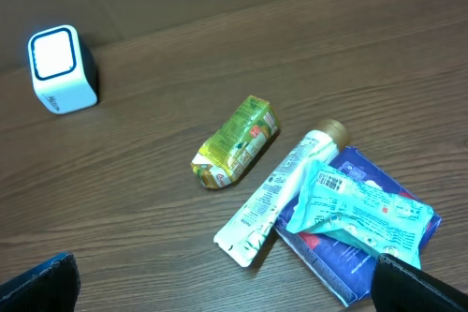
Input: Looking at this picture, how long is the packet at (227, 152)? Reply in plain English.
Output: The overall length of the packet at (227, 152) works out to 0.134 metres.
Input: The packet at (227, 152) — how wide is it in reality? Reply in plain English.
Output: The packet at (227, 152) has a width of 0.059 metres.
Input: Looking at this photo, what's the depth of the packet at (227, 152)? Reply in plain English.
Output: The estimated depth of the packet at (227, 152) from the camera is 0.391 metres.
